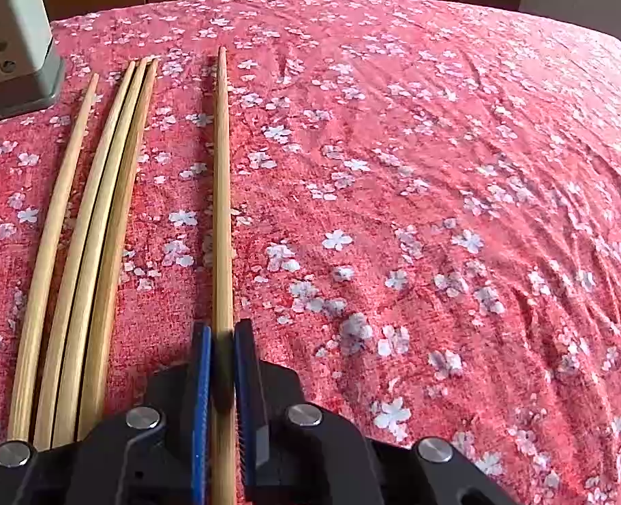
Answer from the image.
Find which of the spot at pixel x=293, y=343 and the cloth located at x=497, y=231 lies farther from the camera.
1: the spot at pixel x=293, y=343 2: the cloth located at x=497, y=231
2
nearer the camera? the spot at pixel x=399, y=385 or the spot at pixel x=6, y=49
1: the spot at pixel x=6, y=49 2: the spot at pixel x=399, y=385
2
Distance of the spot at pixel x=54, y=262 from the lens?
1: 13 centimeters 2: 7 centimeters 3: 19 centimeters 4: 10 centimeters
1
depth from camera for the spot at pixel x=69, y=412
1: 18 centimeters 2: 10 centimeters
2
